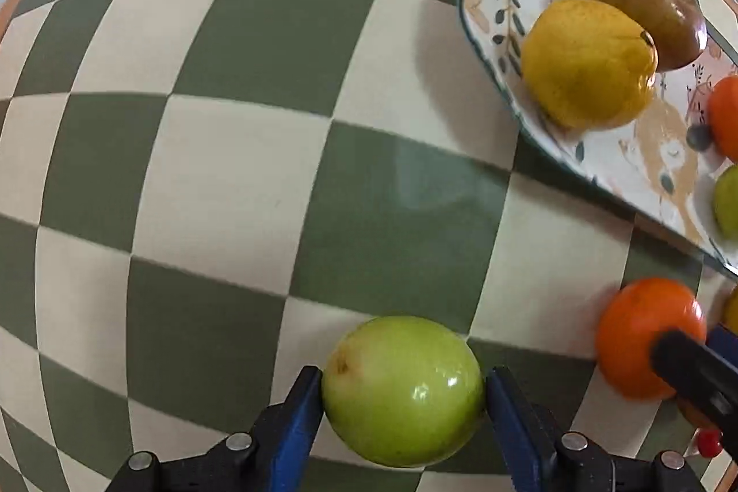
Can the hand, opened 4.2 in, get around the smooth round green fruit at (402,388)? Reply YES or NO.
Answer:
YES
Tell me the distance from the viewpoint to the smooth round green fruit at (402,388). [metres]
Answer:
about 0.092 m
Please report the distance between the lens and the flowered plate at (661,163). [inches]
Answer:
about 5.8 in
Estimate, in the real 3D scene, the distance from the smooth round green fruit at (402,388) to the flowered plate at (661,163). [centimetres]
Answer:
about 17.8 cm
